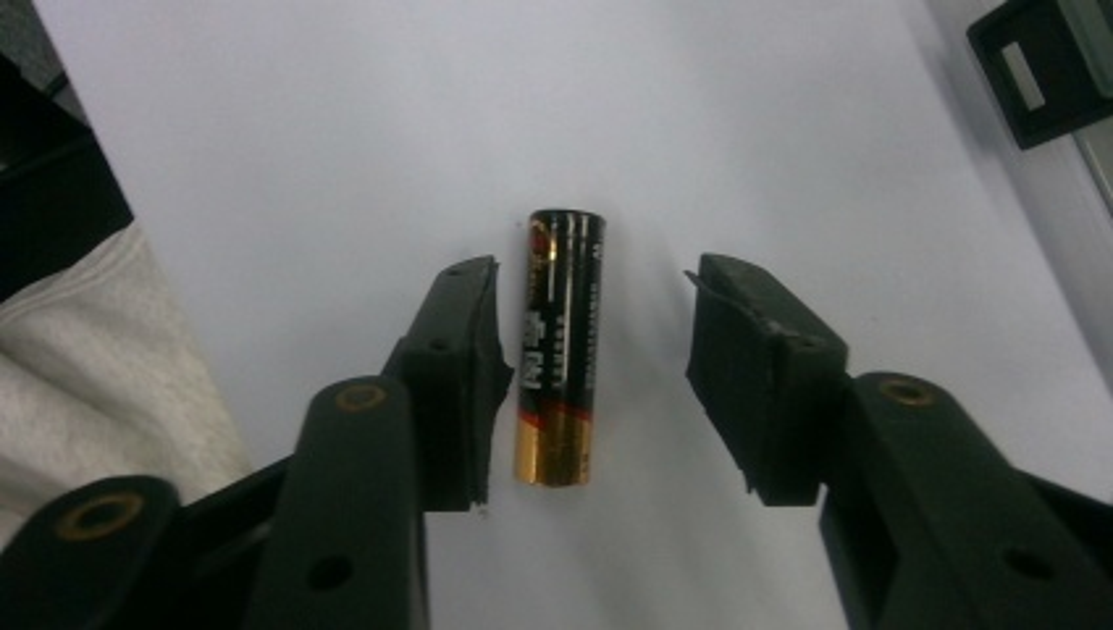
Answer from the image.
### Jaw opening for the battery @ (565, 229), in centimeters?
1.3

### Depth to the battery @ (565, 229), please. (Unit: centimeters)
10.1

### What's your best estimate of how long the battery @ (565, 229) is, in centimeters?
4.9

